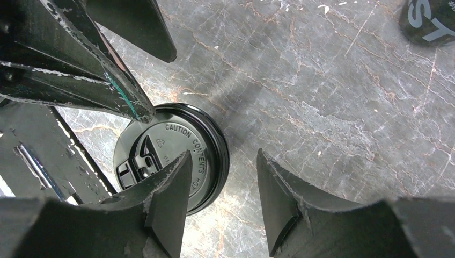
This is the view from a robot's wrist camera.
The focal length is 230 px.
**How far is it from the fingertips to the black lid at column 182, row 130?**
around 37 millimetres

